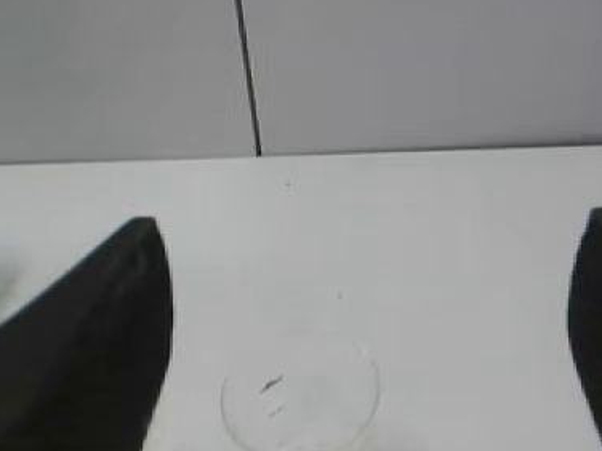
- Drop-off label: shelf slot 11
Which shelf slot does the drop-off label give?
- The label gives shelf slot 11.
- how much up/down does the arm need to go, in the gripper frame, to face the spot at (301, 426) straight on
- down: 26.4 cm
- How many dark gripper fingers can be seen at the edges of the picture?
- Two fingers.
- how far ahead of the gripper tips is the spot at (301, 426) along its axis
- approximately 22.8 cm
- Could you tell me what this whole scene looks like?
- A pale, flat surface fills most of the view, with a plain grey backdrop behind it. Black shapes come in from the left and right edges, and a faint round outline with a few dark marks inside sits near the bottom.
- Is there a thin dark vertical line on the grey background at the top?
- Yes, a thin dark line runs down the grey background.
- Where does the spot at (301, 426) sit laterally compared with the fingertips?
- left: 3.7 cm
